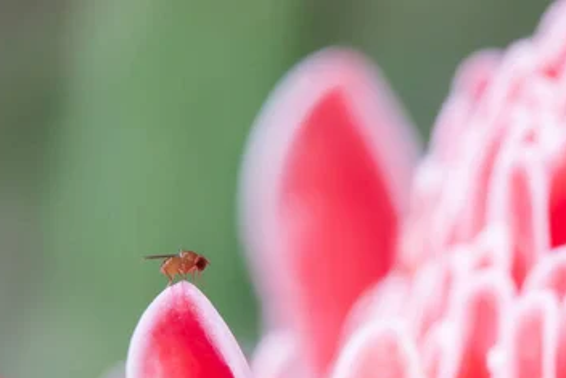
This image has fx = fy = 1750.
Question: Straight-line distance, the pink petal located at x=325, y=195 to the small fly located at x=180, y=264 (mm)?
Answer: Somewhere around 46mm.

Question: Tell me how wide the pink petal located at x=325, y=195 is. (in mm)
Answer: 12mm or so.

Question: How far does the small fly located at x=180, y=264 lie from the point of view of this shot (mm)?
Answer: Roughly 85mm from the viewpoint.

